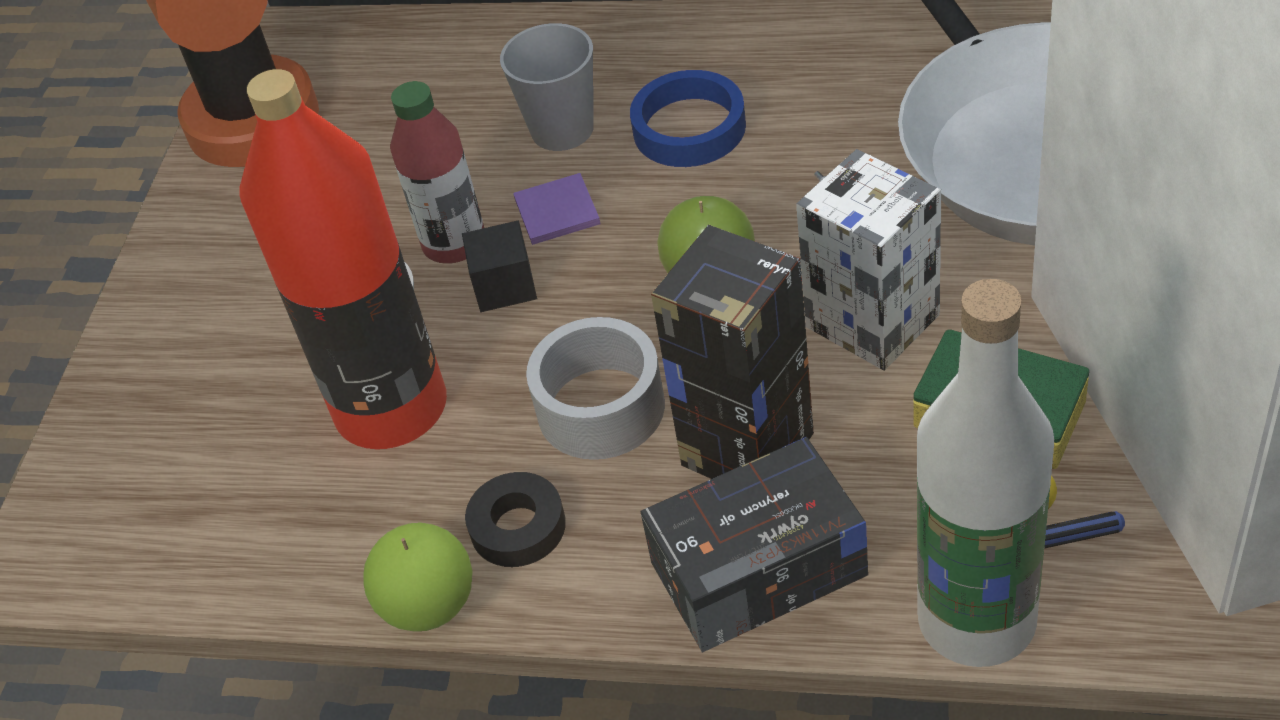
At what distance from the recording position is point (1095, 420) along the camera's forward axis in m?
1.181

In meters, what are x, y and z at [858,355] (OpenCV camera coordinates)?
(0.161, -0.003, 1.245)

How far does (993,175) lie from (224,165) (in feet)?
2.160

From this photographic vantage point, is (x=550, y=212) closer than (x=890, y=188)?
No

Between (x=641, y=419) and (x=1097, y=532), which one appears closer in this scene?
(x=1097, y=532)

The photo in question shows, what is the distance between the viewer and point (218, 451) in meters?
1.265

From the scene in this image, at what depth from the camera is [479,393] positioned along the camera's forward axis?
1.270 m

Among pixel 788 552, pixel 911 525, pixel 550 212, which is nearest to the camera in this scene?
pixel 788 552

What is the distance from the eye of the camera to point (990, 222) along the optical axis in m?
1.276

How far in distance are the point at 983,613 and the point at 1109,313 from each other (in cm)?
23.0

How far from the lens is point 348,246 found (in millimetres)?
1097

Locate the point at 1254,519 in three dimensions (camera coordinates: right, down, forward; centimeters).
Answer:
(36.1, 9.4, 99.0)

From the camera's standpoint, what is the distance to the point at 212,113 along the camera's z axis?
1.467 meters

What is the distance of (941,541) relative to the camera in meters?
0.982

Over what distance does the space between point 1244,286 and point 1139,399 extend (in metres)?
0.210

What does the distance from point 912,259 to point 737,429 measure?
0.183m

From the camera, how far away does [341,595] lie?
1.164m
